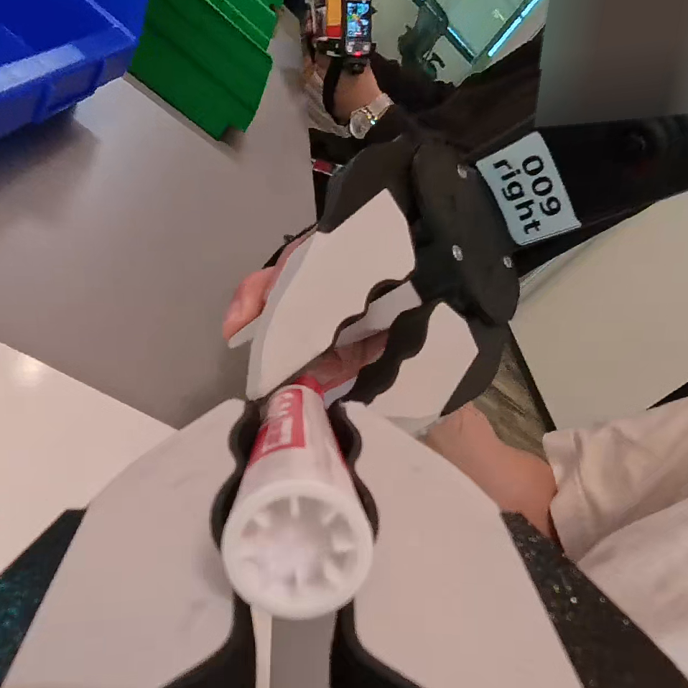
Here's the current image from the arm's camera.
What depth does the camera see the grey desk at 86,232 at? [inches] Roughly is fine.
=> 13 inches.
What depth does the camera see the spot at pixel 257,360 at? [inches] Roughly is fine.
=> 6 inches.
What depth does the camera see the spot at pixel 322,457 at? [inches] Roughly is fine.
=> 3 inches.
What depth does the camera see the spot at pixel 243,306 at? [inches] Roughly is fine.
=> 9 inches.
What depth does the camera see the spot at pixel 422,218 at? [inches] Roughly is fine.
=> 9 inches.
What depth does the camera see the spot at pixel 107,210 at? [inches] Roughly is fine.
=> 14 inches.
